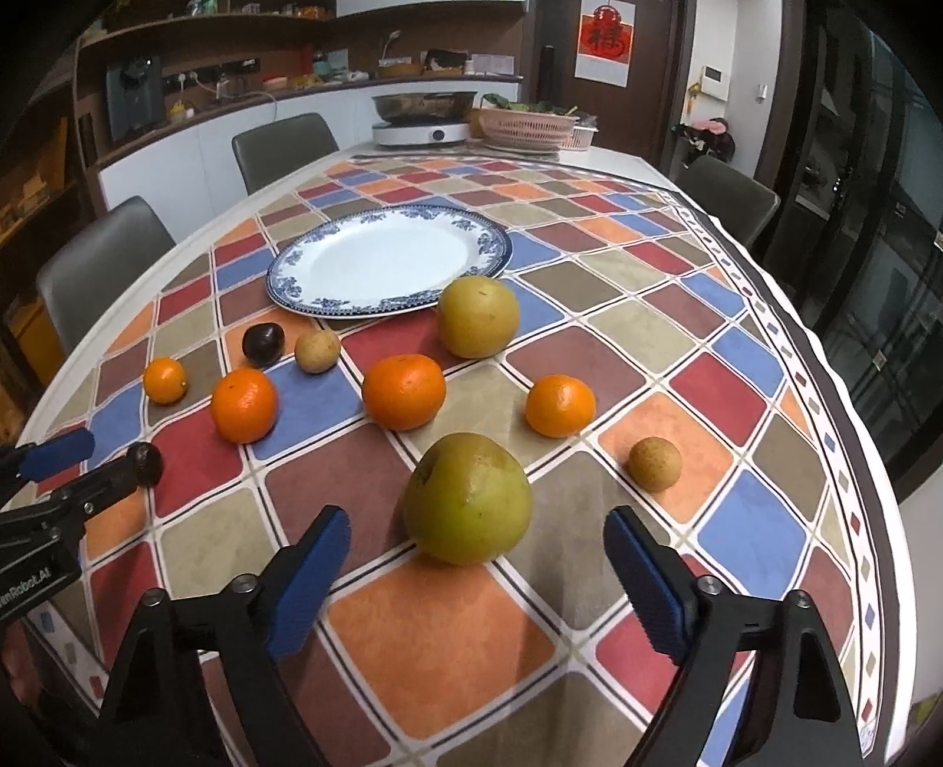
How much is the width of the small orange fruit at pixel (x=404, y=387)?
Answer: Around 0.040 metres across.
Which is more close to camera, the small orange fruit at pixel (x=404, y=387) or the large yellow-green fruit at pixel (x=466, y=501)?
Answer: The large yellow-green fruit, I think.
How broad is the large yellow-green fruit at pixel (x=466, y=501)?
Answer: Around 0.046 metres across.
